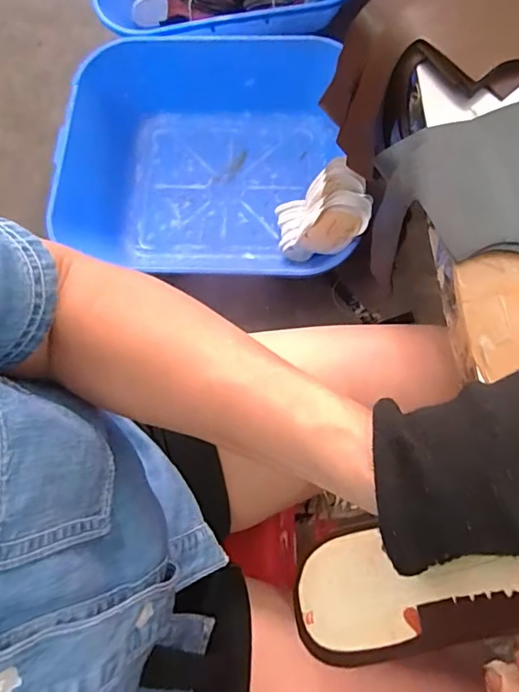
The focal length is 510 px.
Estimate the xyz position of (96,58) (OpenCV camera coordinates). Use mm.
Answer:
(-347, -623, 1072)

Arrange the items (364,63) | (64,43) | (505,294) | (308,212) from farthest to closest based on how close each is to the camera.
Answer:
(64,43), (308,212), (364,63), (505,294)

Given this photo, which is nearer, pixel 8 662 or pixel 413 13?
pixel 8 662

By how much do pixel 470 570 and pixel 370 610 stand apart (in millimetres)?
53

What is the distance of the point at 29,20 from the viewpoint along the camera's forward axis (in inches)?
53.36

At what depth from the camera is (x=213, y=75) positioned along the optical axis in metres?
1.088

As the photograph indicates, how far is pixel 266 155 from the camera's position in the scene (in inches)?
44.04

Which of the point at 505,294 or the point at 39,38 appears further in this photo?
the point at 39,38

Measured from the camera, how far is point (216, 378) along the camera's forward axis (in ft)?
0.767

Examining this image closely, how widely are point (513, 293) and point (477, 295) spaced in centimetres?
2.5

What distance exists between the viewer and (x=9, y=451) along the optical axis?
194mm

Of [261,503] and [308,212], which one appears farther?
[308,212]

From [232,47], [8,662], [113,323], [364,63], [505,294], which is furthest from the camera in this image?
[232,47]

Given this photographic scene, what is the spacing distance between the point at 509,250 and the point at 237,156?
3.024 feet

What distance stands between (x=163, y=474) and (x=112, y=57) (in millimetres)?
1027

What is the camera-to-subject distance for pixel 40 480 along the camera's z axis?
20.5 cm

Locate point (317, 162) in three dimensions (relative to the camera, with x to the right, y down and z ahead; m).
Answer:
(0.131, -0.409, 1.077)

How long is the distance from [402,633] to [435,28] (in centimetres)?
37.0

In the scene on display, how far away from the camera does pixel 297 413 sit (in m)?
0.213

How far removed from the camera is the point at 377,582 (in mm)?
242

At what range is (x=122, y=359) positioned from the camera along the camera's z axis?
254 millimetres

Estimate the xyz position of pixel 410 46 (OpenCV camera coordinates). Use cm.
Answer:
(11.1, -22.0, 34.2)

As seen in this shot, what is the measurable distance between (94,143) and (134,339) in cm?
103.6
